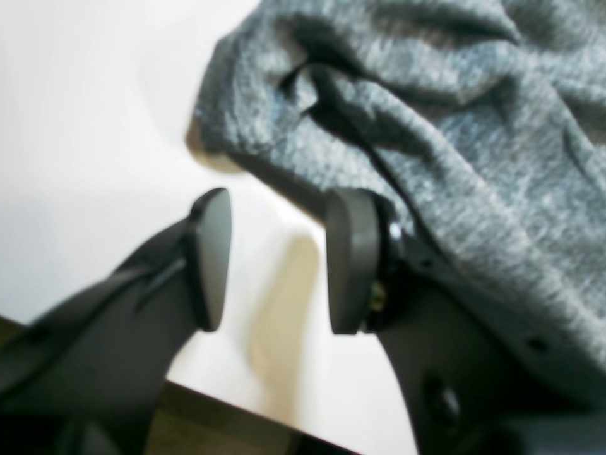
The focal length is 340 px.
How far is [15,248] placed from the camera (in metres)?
0.130

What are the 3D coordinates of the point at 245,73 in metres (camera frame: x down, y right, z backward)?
(-0.060, -0.022, -0.132)

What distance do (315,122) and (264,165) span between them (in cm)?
2.6

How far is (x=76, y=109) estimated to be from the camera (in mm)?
135

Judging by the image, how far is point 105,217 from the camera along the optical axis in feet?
0.441

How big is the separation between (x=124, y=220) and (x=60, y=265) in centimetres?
3.1

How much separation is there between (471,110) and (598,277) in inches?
3.29

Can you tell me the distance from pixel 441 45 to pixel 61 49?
15.6 cm

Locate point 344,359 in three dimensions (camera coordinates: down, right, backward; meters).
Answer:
(0.053, 0.016, -0.138)

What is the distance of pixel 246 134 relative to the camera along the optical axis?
132mm

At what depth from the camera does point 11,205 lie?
131mm

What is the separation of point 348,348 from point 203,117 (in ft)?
0.362

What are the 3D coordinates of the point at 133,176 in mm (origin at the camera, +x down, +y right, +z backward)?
(-21, -69, -136)

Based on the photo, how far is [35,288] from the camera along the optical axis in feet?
0.427

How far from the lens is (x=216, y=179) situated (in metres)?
0.139

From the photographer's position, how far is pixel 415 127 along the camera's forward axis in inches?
5.03

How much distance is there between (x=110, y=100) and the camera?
0.448ft

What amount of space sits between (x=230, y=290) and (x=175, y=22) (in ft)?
0.372
